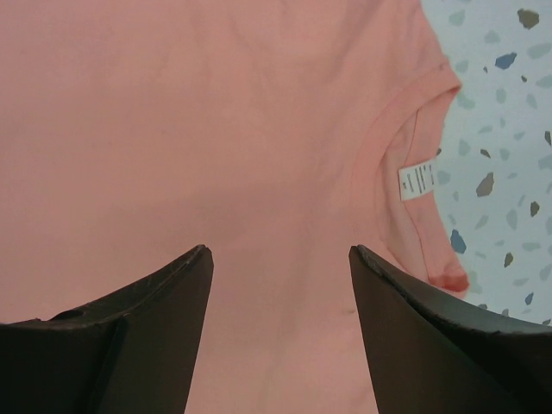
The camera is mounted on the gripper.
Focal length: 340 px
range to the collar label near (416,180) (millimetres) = 273
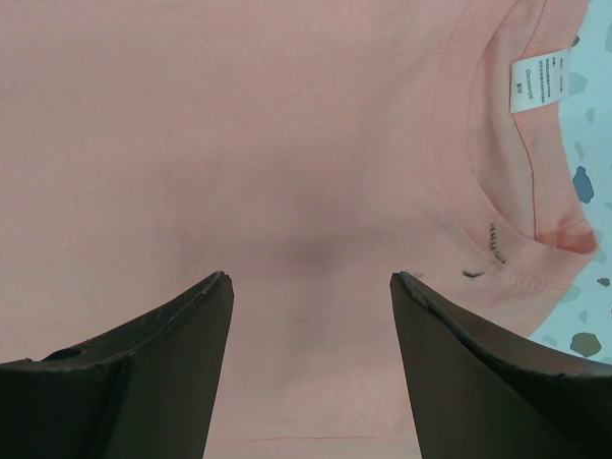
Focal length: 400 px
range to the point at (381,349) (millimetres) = 234
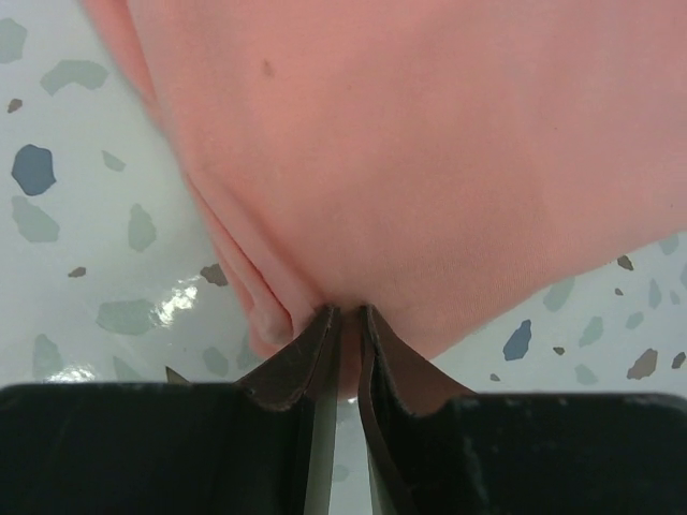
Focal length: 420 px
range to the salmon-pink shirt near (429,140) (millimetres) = 163
